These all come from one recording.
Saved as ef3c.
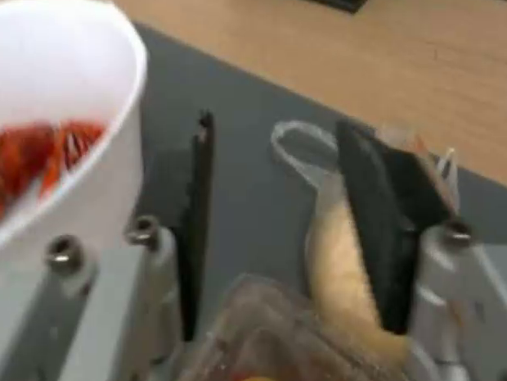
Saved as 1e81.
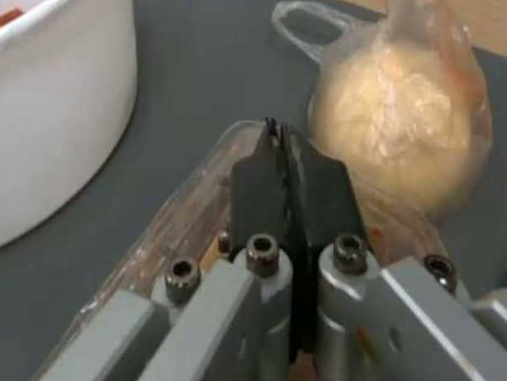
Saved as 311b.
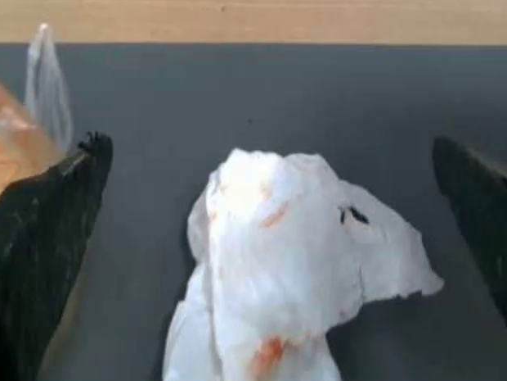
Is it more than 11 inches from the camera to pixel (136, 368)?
no
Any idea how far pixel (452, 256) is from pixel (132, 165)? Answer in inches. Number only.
5.9
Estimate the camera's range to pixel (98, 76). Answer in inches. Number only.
8.4
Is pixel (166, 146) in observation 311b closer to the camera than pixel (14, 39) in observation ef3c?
yes
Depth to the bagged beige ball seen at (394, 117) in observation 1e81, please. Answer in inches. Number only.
7.1
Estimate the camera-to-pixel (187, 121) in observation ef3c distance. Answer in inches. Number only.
14.4
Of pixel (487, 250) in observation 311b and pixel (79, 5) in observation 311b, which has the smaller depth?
pixel (487, 250) in observation 311b
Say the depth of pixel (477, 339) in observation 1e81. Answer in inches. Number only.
2.7
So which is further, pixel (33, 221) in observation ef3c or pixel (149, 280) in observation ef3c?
pixel (33, 221) in observation ef3c
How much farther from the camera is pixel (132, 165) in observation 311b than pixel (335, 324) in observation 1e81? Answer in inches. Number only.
3.5
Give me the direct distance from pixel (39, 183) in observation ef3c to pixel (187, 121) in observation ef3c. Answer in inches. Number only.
5.1
